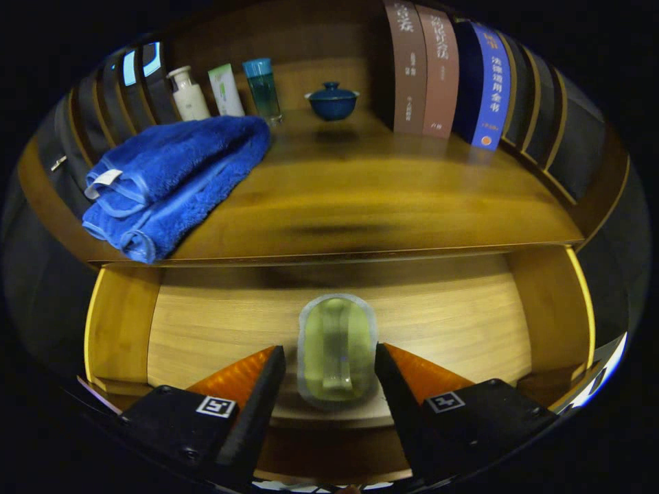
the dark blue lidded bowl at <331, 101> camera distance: 22.9 centimetres
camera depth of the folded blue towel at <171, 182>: 12.6 centimetres
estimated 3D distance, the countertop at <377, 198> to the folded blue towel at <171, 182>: 14.9 centimetres
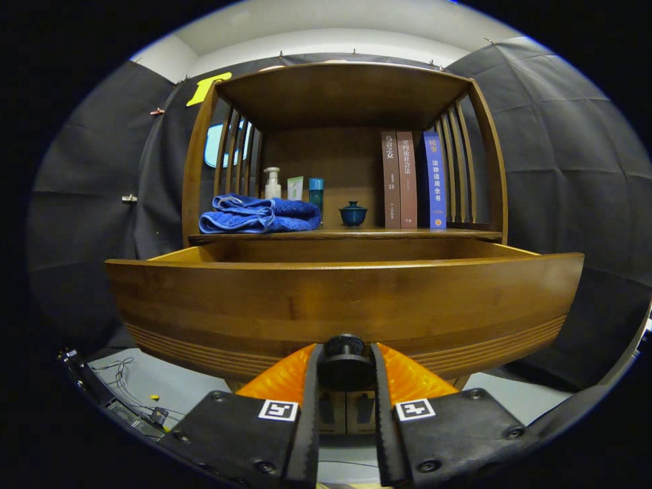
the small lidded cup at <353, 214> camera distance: 52.8 centimetres
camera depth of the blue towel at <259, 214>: 32.4 centimetres
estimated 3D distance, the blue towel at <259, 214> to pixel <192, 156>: 19.0 centimetres
